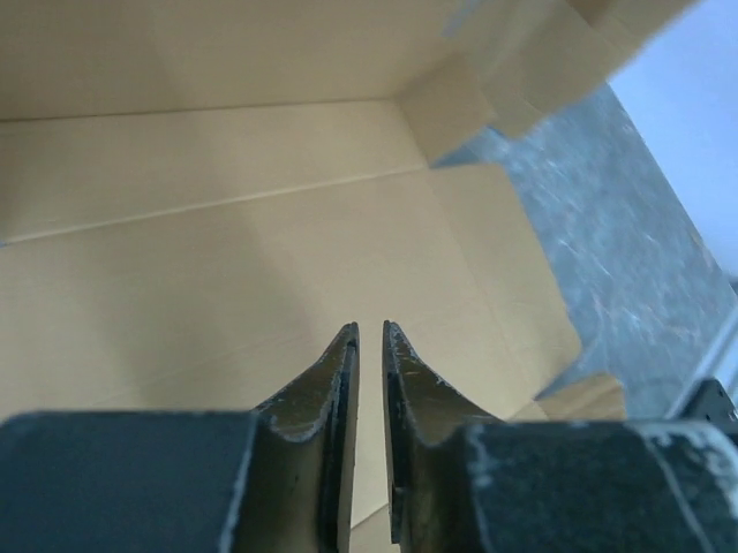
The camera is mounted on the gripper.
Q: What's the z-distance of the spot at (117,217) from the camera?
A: About 217 millimeters.
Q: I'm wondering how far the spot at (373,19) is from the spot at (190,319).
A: About 184 millimeters.
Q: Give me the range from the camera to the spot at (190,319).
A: About 218 millimeters.
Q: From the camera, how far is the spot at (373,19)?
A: About 241 millimeters.
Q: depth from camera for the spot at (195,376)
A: About 211 millimeters.
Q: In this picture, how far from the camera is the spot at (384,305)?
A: About 276 millimeters.
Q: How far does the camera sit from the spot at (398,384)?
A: About 96 millimeters.
